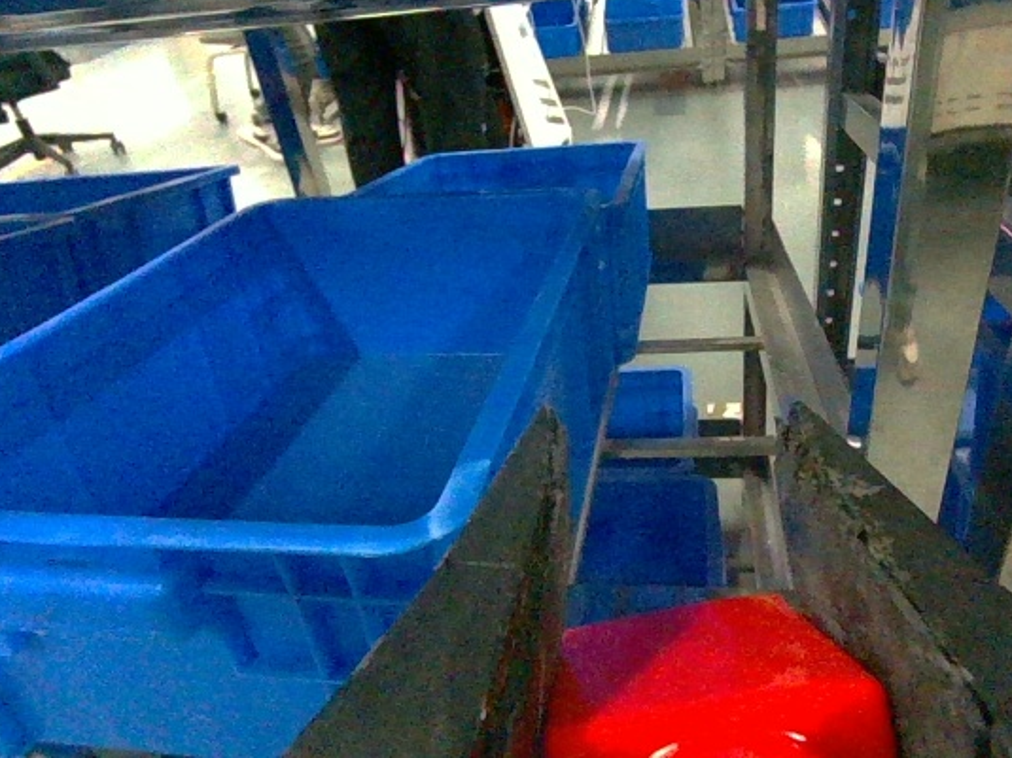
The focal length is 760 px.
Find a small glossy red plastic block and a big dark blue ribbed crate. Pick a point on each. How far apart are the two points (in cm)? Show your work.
Small glossy red plastic block: at (734, 677), depth: about 7.4 cm
Big dark blue ribbed crate: at (233, 456), depth: about 62.3 cm
Offset in the image plane: about 31.7 cm
Depth offset = 62.3 - 7.4 = 54.9 cm
Distance = sqrt(offset in the image plane^2 + depth offset^2) = sqrt(31.7^2 + 54.9^2) = 63.4 cm
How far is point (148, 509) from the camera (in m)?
0.55
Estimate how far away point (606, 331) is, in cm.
66.0
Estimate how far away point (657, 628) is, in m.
0.09
